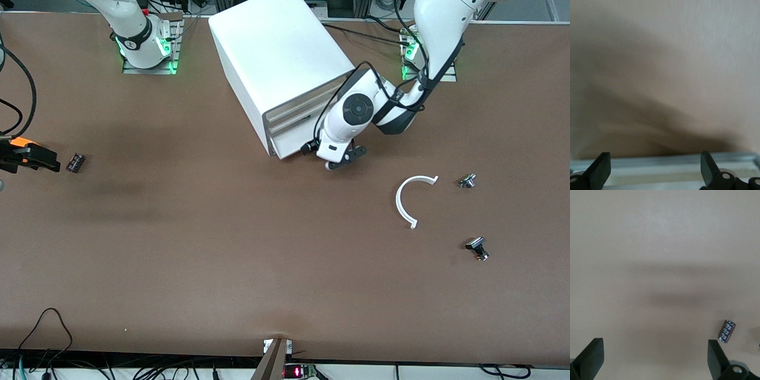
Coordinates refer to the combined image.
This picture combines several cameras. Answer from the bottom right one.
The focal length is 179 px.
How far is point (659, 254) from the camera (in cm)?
50.1
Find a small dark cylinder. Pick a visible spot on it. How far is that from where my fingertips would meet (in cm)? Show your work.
Where the fingertips would meet: pixel (657, 343), depth: about 16.4 cm
Small dark cylinder: pixel (728, 331), depth: about 51.0 cm
Forward = object depth - fingertip depth = 51.0 - 16.4 = 34.6 cm
Right of the fingertips: about 18.1 cm
Down from the fingertips: about 9.1 cm
Total distance = sqrt(forward^2 + right^2 + down^2) = sqrt(34.6^2 + 18.1^2 + 9.1^2) = 40.1 cm
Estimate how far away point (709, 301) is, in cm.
52.4
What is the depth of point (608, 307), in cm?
54.0
